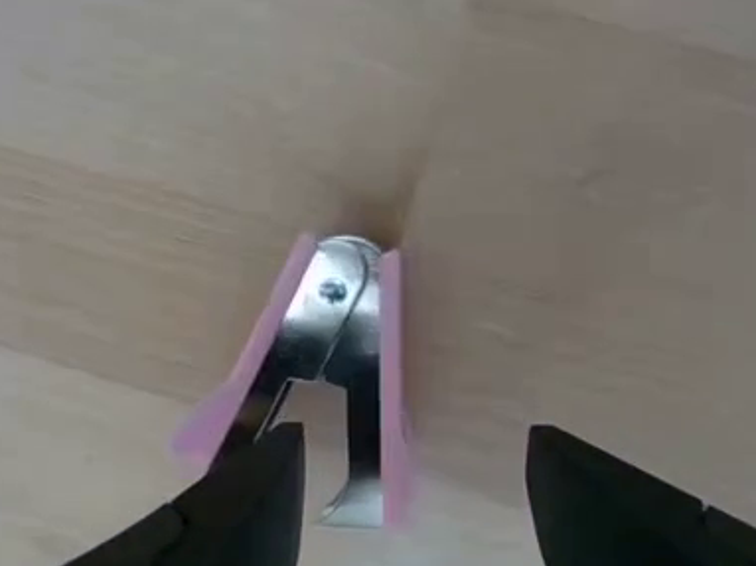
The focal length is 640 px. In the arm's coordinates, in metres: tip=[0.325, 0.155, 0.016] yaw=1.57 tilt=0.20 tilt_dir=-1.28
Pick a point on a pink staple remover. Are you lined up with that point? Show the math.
Pink staple remover: at (324, 375)
Going straight down, the gripper lands at: (440, 377)
Offset right in the picture ~ -0.021 m
Offset up in the picture ~ 0.005 m
Picture right, in the arm's axes = (cos(yaw), sin(yaw)) = (cos(1.57), sin(1.57)) = (0.001, 1.000)
Picture up, in the arm's axes = (-sin(yaw), cos(yaw)) = (-1.000, 0.001)
Move = offset right * picture right + offset up * picture up = -0.021 * (0.001, 1.000) + 0.005 * (-1.000, 0.001) = (-0.005, -0.021) m
New position = tip + move = (0.325, 0.155) + (-0.005, -0.021) = (0.320, 0.134) m
Length of the move = sqrt((-0.005)**2 + (-0.021)**2) = 0.022 m
Lined up (within 0.02 m)? 0.022 >= 0.02, so no
